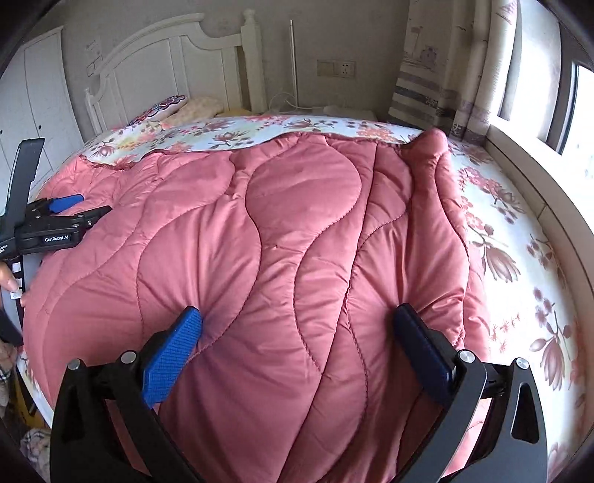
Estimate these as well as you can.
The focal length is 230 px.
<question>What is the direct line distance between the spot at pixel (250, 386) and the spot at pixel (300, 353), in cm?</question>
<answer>2.7 centimeters</answer>
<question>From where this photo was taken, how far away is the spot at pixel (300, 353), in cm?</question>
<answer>9.0 centimeters</answer>
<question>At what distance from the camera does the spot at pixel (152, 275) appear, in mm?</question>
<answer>115 millimeters</answer>
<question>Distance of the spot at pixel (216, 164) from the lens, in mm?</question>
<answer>175 millimeters</answer>
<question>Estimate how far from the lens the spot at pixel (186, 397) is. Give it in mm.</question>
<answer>78 millimeters</answer>
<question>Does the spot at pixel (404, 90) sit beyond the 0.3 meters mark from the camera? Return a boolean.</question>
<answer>true</answer>
